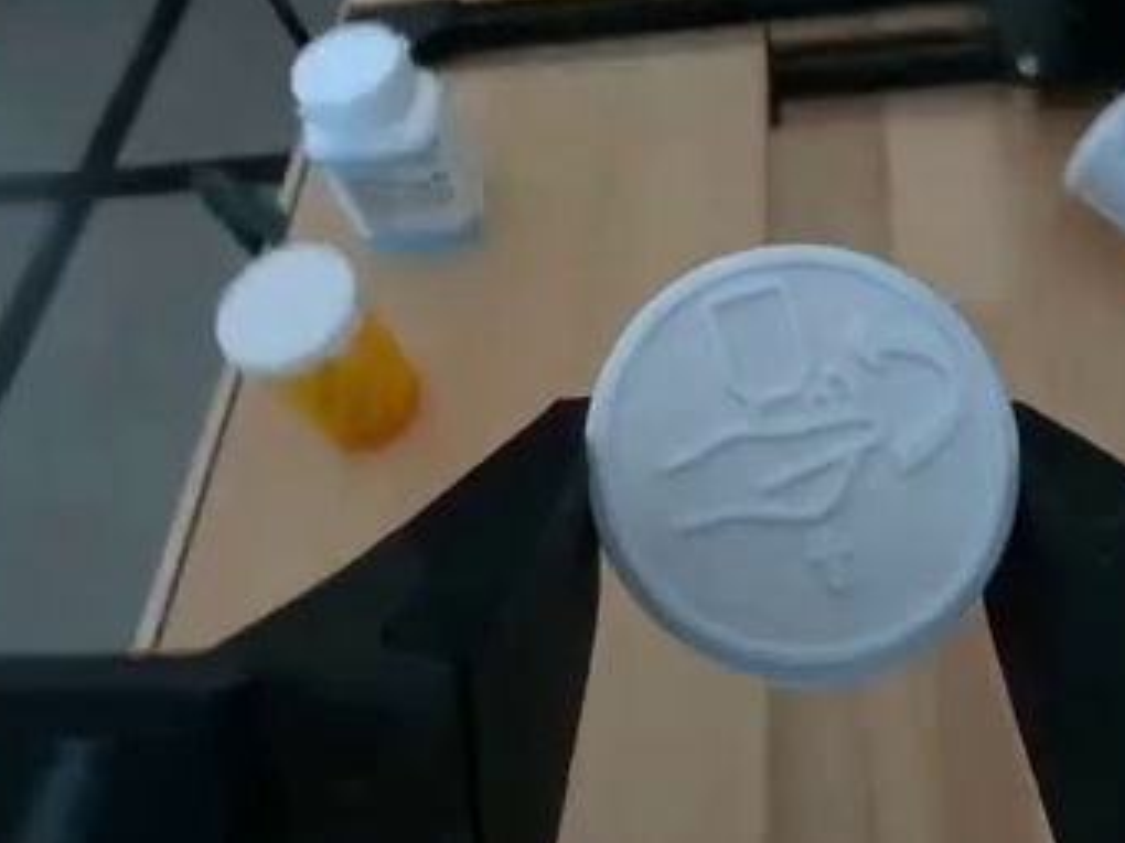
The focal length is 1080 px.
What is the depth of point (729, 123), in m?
0.432
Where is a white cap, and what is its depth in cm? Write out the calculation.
Position in the image: (802, 500)
Edges: (804, 246), (804, 685)
Span in the image = 685 - 246 = 439 px
Actual span ≈ 3.8 cm
Depth = focal length · actual span / span in the image = 1080 · 3.8 / 439 = 9.3 cm
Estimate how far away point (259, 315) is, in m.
0.325
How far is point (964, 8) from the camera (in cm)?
50.4
